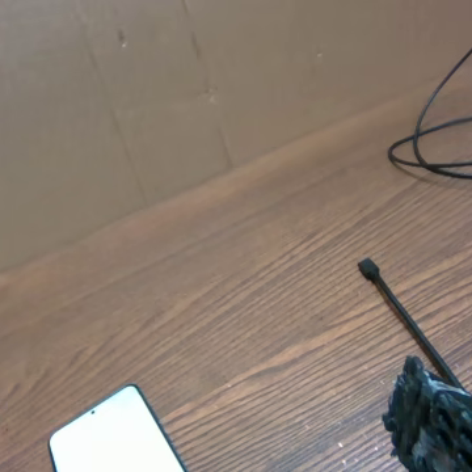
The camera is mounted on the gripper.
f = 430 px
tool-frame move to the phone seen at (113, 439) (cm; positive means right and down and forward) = (-5.8, 18.2, 13.0)
